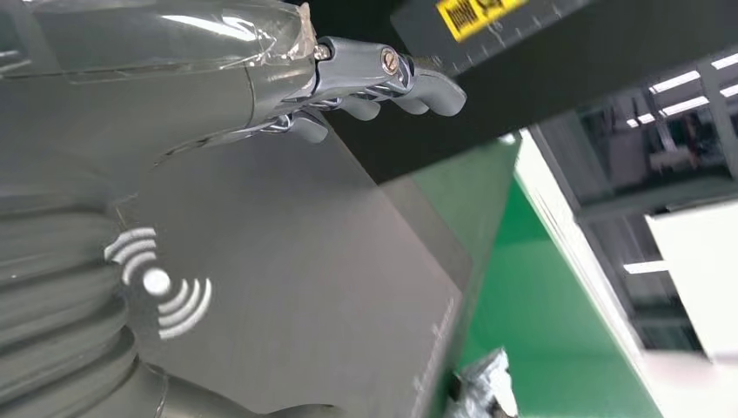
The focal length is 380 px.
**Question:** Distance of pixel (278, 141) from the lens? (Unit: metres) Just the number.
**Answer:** 0.238

